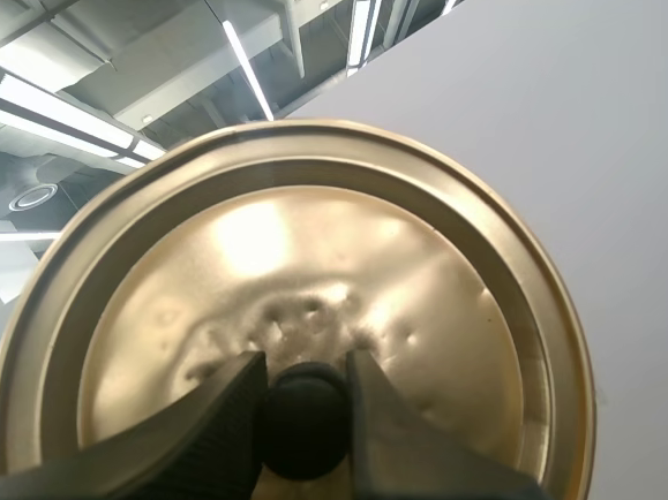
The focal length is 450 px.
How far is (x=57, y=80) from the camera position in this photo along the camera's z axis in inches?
105.48

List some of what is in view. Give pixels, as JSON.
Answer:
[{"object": "lid", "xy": [325, 248]}]

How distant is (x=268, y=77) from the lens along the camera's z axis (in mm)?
3659

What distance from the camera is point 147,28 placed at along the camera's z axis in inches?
104.05

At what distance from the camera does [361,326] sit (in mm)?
142

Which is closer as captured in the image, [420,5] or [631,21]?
[631,21]

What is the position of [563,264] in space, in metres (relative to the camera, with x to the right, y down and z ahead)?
(0.207, 0.013, 0.395)

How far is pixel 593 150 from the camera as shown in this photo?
0.394 metres

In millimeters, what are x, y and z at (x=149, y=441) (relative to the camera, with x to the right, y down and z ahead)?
(-32, 33, 78)

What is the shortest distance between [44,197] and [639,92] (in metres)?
3.337

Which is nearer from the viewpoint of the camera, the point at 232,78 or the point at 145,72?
the point at 145,72

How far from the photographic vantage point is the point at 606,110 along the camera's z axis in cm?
39.3

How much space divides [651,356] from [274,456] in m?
0.424

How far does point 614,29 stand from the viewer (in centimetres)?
39.2

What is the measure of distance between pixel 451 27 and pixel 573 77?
11.9 centimetres

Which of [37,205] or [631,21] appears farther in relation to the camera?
[37,205]

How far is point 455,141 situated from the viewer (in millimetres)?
390

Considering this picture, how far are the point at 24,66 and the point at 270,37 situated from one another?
59.13 inches
